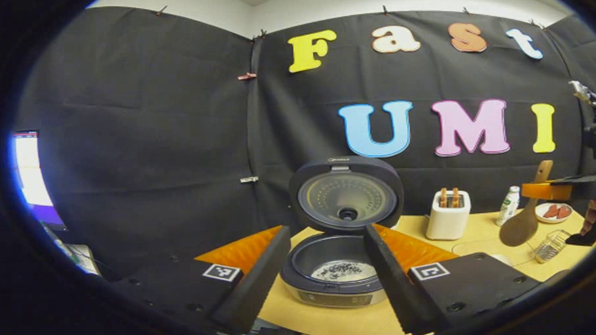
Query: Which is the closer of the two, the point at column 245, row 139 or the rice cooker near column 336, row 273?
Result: the rice cooker near column 336, row 273
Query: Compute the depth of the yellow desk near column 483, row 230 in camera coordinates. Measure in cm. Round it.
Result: about 50 centimeters
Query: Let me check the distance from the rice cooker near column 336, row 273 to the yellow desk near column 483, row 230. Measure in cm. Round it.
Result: about 58 centimeters
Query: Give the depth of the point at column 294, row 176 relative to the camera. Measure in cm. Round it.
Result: about 43 centimeters
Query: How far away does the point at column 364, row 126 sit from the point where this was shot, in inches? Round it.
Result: about 36 inches
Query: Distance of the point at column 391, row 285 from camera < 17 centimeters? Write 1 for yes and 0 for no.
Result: 1
